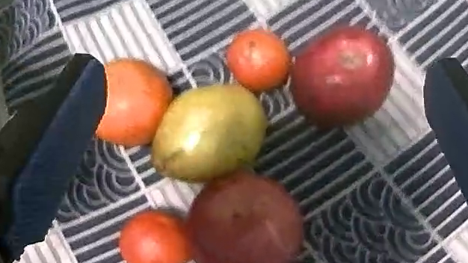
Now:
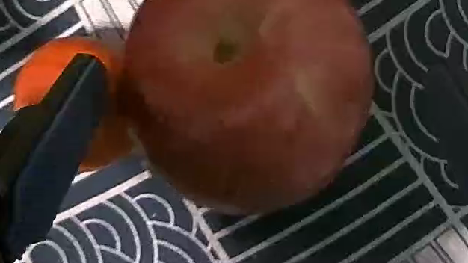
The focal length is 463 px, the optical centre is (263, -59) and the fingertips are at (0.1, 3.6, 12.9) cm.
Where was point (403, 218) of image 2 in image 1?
out of view
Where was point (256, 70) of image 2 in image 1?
[250, 223]
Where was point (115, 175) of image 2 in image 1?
out of view
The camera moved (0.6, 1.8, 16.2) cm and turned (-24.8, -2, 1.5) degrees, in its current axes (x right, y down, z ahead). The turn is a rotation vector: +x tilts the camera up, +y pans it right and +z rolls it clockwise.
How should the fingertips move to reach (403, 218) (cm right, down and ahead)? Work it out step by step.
Same point in image 1: out of view, so can't triangulate
Estimated depth ≈ 13.4 cm
Right of the camera ≈ 4.8 cm
Down from the camera ≈ 9.6 cm
From the fingertips = (right, down, depth) - fingertips = (4.8, 9.6, 13.4) - (0.1, 3.6, 12.9) = (4.7, 6.0, 0.5) cm
Between the fingers? no
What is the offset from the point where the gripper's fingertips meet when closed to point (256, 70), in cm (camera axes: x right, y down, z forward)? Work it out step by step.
Same point in image 1: (250, 223)
Lens distortion: too large to triangulate
Estimated depth ≈ 9.7 cm
Right of the camera = (x - centre x) * depth / focal length = (256 - 263) * 9.7 / 463 = -0.1 cm
Down from the camera = (y - centre y) * depth / focal length = (70 - (-59)) * 9.7 / 463 = 2.7 cm
From the fingertips = (right, down, depth) - fingertips = (-0.1, 2.7, 9.7) - (0.1, 3.6, 12.9) = (-0.2, -0.9, -3.2) cm
Between the fingers? maybe
